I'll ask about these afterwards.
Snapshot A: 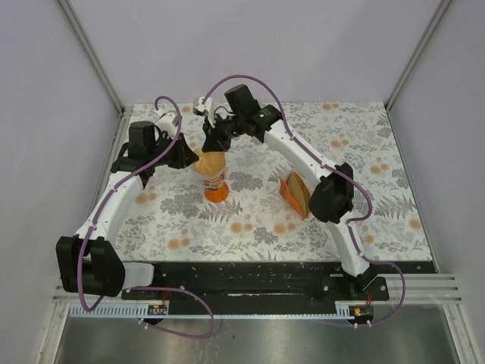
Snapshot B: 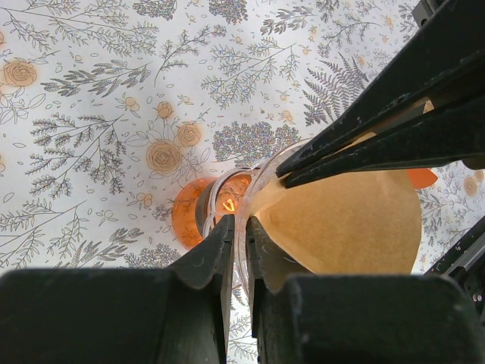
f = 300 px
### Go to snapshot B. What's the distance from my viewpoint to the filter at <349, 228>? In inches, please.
6 inches.

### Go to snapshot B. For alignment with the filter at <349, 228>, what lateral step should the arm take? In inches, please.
2 inches to the right.

